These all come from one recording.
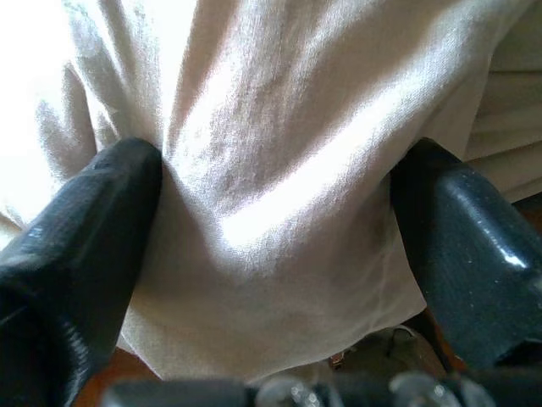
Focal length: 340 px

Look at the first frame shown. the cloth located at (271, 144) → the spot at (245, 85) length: 0.014 m.
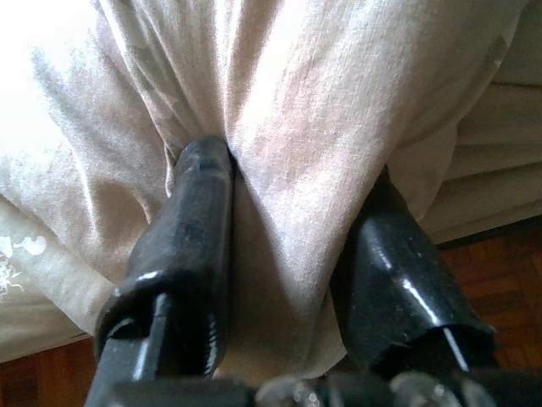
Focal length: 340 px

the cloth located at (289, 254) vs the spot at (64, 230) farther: The spot at (64, 230).
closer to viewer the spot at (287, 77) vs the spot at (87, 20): The spot at (287, 77).
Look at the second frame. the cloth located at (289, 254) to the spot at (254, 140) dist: 0.026 m.
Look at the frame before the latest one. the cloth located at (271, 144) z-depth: 0.075 m.
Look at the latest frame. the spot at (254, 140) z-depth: 0.073 m.
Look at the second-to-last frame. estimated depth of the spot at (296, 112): 0.071 m.
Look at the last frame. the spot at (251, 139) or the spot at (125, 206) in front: The spot at (251, 139).
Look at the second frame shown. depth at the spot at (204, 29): 0.078 m.
